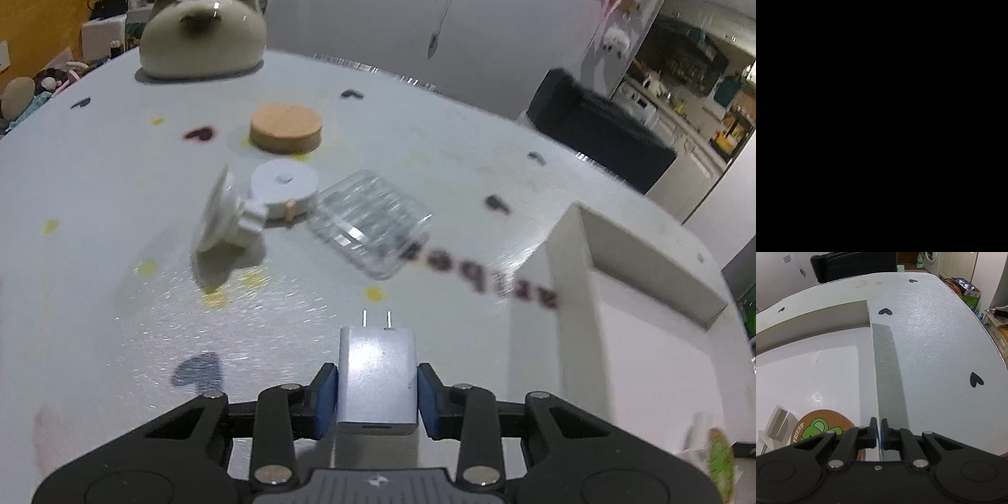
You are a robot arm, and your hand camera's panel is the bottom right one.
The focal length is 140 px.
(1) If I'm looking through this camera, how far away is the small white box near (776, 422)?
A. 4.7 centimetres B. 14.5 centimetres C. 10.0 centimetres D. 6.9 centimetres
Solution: B
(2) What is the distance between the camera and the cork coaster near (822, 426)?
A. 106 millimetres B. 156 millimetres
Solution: B
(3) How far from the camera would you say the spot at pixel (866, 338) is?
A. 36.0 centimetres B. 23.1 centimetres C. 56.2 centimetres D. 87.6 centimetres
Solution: B
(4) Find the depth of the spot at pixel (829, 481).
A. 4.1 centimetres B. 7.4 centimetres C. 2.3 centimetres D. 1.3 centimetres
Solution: A
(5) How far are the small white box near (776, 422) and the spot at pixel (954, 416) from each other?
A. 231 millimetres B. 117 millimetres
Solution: A
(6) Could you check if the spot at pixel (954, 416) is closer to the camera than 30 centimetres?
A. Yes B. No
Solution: A
